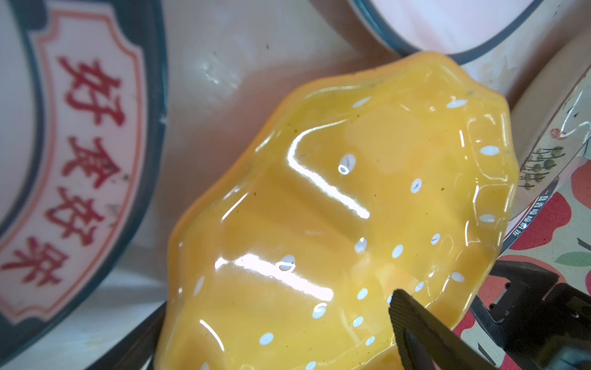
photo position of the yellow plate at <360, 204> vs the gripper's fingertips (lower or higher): higher
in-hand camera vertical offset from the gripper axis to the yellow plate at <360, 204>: up by 3.2 cm
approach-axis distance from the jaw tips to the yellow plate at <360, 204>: 2.5 cm
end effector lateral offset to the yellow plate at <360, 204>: right by 3.5 cm
